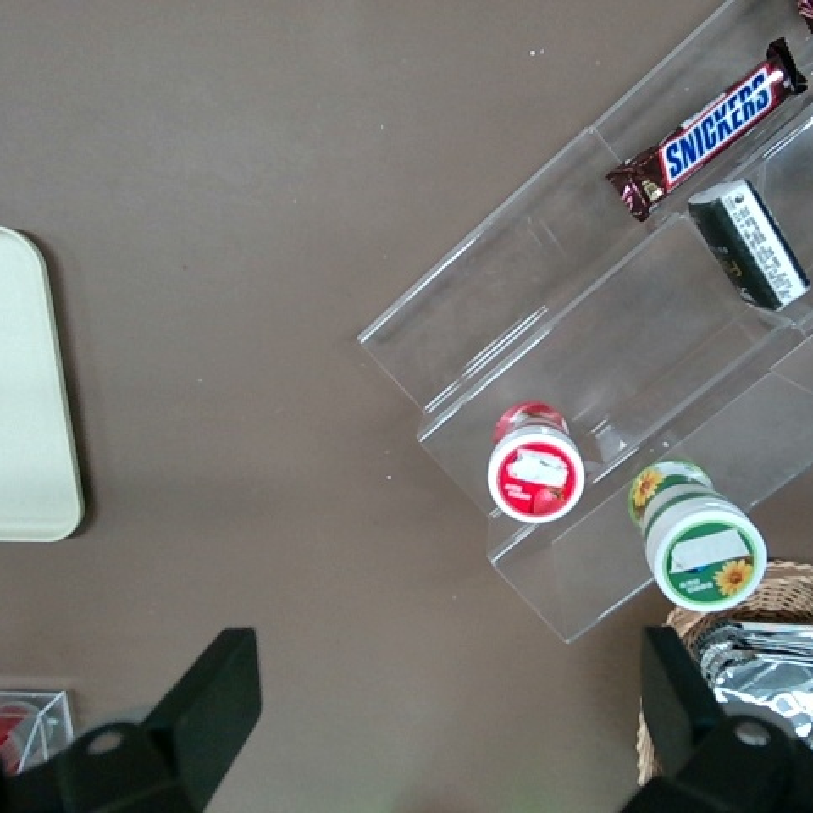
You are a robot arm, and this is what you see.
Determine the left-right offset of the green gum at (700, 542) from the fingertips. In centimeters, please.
10.7cm to the right

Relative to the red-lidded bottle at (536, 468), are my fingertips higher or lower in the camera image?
lower

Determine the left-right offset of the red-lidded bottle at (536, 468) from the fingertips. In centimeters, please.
3.2cm to the right

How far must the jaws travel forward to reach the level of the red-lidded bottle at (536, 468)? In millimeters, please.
around 216mm

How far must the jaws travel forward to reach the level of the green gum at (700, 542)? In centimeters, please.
around 15.4cm

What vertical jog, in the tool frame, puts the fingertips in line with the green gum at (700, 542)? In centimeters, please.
3.1cm down

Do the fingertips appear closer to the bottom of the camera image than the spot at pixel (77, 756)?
no

